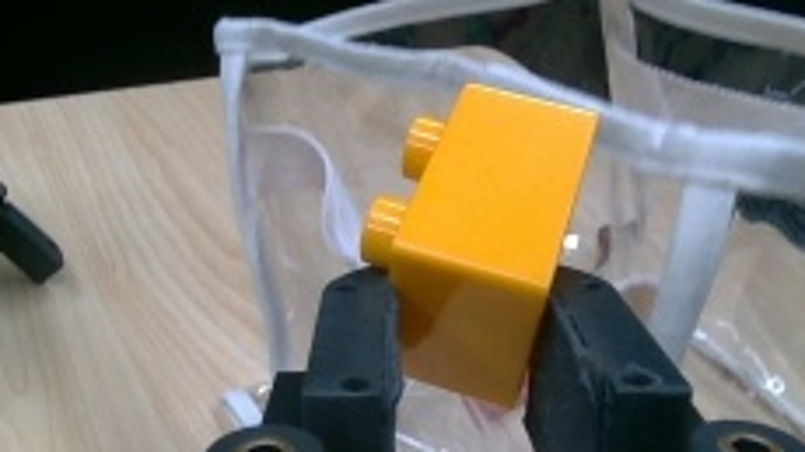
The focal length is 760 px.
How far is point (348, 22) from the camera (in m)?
0.332
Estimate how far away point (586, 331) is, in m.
0.087
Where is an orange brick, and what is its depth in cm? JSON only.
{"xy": [484, 229], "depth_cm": 10.3}
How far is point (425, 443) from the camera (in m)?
0.337
